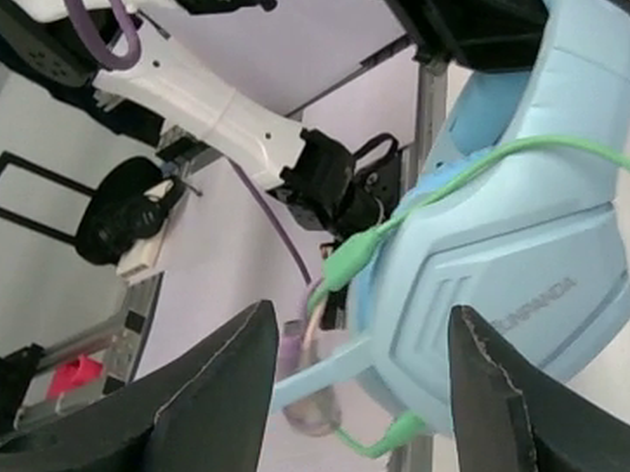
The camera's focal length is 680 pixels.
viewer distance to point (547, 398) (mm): 88
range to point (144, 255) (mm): 1147
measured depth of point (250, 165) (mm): 661
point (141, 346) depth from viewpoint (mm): 1053
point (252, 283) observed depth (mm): 916
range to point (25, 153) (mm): 2785
